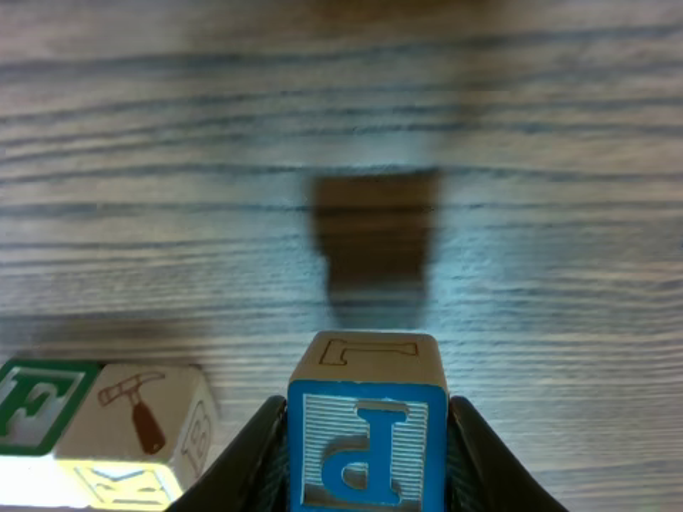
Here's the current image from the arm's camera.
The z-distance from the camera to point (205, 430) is 14.5 cm.
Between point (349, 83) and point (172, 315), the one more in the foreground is point (349, 83).
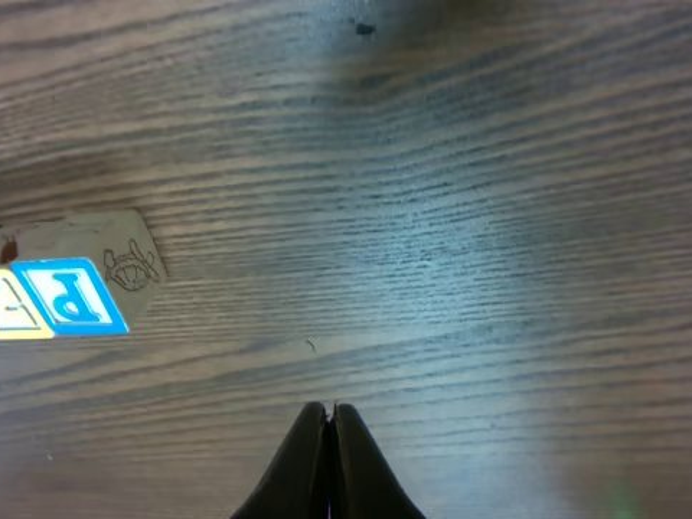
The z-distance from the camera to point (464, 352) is 17.4 cm.
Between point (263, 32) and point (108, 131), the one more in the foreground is point (263, 32).
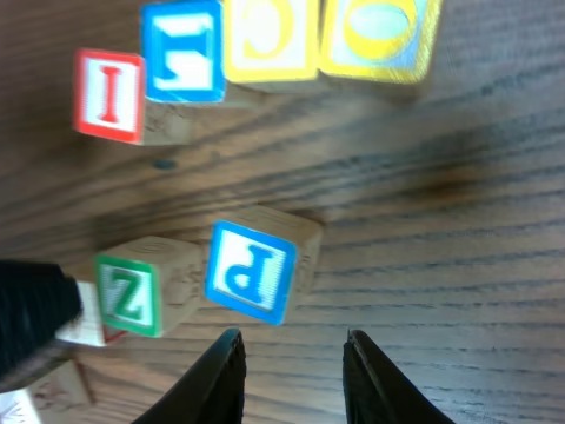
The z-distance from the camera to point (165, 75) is 12.5 cm.
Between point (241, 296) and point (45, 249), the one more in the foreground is point (241, 296).
